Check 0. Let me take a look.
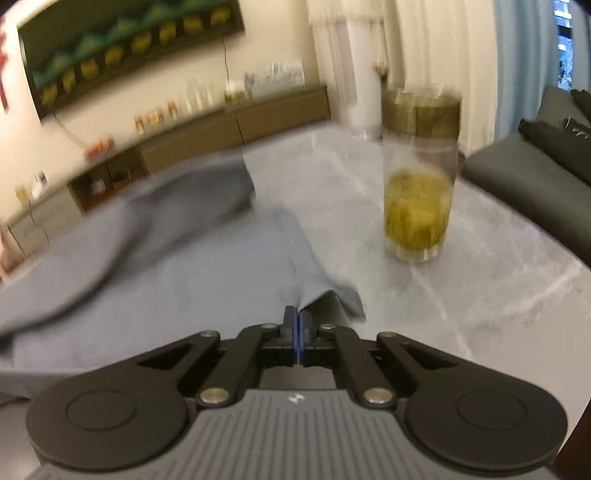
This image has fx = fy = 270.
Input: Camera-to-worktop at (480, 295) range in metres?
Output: 0.23 meters
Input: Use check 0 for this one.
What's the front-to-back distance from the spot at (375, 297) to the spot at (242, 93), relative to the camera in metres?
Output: 1.41 meters
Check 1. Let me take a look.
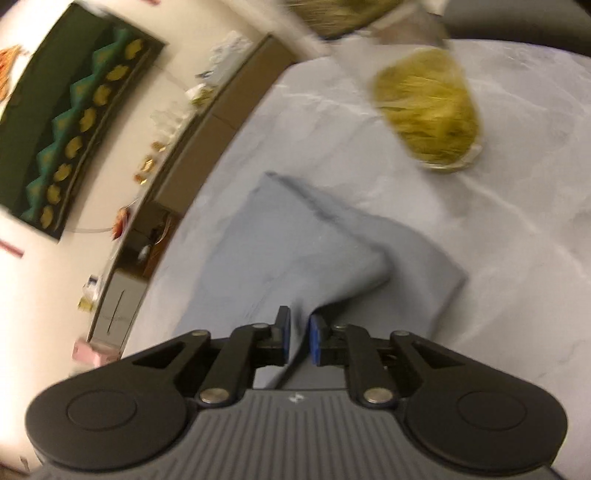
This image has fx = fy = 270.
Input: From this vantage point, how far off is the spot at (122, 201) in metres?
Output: 1.73 meters
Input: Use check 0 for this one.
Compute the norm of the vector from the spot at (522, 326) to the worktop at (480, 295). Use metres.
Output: 0.06 meters
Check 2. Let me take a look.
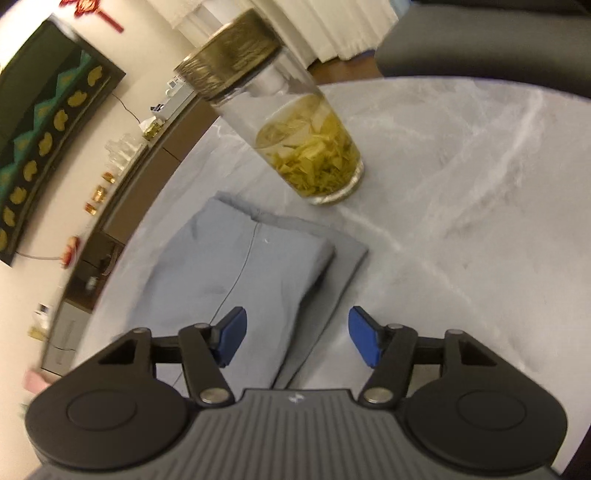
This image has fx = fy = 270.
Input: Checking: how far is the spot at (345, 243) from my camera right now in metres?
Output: 0.21 meters
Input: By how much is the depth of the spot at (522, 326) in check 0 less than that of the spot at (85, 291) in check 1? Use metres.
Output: 1.61 meters
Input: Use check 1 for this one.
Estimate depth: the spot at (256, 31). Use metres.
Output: 1.60 meters
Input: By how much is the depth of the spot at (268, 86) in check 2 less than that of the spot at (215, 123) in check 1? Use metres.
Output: 1.33 meters
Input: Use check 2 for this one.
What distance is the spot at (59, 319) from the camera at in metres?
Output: 1.30 meters
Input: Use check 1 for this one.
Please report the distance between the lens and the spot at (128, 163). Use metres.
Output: 1.65 meters
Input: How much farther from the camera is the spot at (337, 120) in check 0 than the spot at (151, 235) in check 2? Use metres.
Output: 1.38 meters
